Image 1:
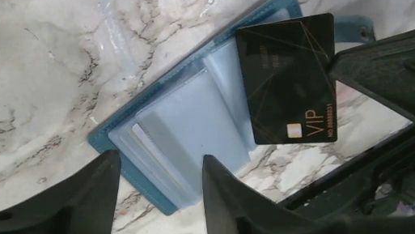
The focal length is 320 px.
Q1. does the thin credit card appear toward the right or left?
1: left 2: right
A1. 2

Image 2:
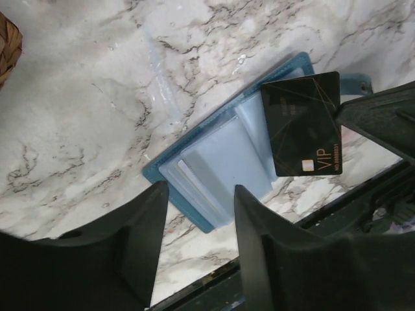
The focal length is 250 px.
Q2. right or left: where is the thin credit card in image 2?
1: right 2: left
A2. 1

